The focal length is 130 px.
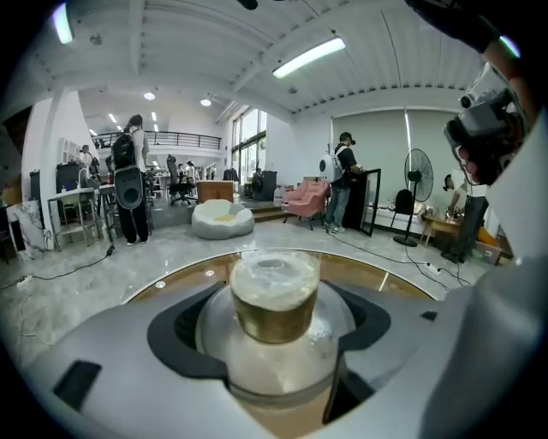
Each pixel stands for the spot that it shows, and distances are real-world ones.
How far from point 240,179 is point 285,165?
11.941 feet

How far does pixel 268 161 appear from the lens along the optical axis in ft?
14.515

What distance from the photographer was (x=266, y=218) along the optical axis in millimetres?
2609

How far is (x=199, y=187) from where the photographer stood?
201.8 cm

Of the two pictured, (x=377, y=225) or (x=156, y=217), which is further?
(x=377, y=225)

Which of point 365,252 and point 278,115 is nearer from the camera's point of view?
point 365,252

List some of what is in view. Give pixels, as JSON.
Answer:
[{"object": "container", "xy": [274, 296]}]

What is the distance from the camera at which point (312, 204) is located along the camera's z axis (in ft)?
6.898

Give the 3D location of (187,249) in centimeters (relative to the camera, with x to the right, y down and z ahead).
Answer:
(-95.6, 34.4, 127.9)

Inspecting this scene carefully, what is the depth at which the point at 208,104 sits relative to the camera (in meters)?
5.351

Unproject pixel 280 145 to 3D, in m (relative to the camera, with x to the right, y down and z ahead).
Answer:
(0.235, -2.405, 3.920)

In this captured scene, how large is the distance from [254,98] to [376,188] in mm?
3215

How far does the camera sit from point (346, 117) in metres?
2.504

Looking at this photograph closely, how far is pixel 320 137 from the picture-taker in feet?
9.816

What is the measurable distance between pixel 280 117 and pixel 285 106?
367 mm

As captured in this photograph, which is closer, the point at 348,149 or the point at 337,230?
the point at 348,149

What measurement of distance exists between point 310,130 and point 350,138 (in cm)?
186.5

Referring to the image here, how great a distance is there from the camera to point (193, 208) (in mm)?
2281
